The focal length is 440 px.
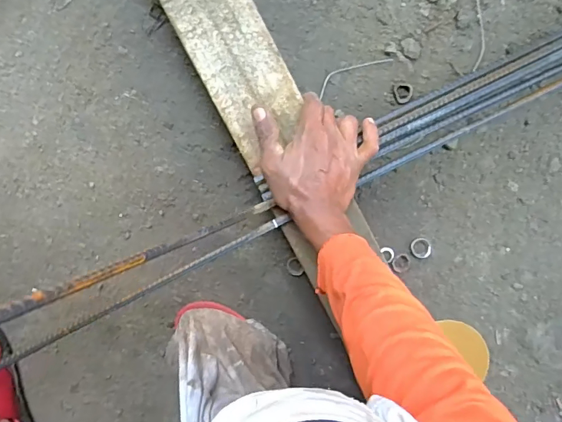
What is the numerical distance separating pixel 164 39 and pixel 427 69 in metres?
0.345

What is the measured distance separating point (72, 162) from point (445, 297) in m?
0.517

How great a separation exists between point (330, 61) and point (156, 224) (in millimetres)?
310

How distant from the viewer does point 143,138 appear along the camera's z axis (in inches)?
21.76

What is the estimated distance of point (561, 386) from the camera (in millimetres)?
604

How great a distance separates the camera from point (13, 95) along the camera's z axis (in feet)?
1.754

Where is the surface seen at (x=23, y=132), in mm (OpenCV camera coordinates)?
(-319, -97, 539)

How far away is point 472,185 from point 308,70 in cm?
27.0

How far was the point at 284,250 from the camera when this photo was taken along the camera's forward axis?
0.567 m

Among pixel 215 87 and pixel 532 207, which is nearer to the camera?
pixel 215 87

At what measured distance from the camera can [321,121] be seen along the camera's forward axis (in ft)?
1.591

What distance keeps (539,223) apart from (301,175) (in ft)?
1.172

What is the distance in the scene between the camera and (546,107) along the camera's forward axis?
60.1 centimetres

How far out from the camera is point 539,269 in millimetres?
591

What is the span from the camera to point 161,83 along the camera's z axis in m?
0.548

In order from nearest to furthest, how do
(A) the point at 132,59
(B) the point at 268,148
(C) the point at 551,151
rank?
(B) the point at 268,148
(A) the point at 132,59
(C) the point at 551,151

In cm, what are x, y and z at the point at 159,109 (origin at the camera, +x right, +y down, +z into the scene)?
(-15.4, -12.8, 55.0)

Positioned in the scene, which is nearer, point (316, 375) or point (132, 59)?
point (132, 59)

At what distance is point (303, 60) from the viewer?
0.562 metres

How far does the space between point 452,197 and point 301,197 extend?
251 mm

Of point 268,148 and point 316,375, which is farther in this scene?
point 316,375

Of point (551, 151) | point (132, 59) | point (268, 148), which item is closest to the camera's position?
point (268, 148)

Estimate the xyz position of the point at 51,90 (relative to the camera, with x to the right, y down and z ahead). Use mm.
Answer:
(-284, -149, 538)
